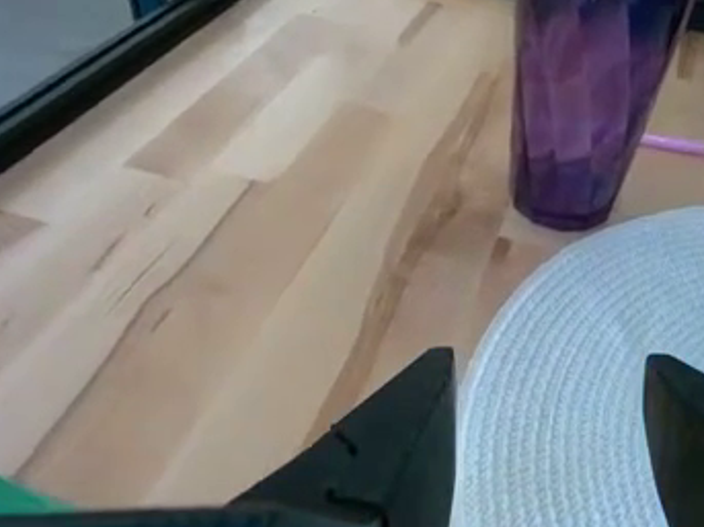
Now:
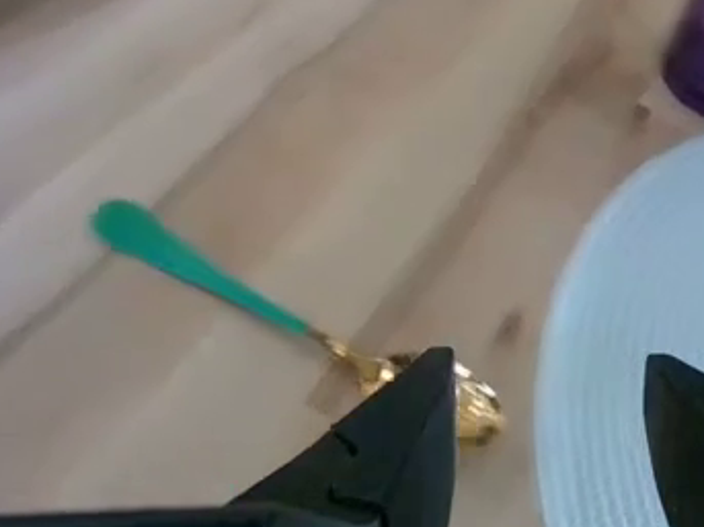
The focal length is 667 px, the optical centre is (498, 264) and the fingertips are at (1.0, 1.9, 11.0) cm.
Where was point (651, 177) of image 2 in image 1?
[525, 298]
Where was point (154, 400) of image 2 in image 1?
out of view
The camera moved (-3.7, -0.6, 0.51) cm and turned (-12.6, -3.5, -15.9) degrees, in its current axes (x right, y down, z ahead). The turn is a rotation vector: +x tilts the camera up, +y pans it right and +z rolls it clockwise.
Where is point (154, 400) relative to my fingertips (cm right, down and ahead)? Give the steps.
In image 1: out of view, so can't triangulate
Estimated depth ≈ 22.3 cm
Right of the camera = (x - centre x) * depth / focal length = (154 - 498) * 22.3 / 667 = -11.5 cm
Down from the camera = (y - centre y) * depth / focal length = (400 - 264) * 22.3 / 667 = 4.5 cm
From the fingertips = (right, down, depth) - fingertips = (-11.5, 4.5, 22.3) - (1.0, 1.9, 11.0) = (-12.5, 2.6, 11.3) cm
Between the fingers? no
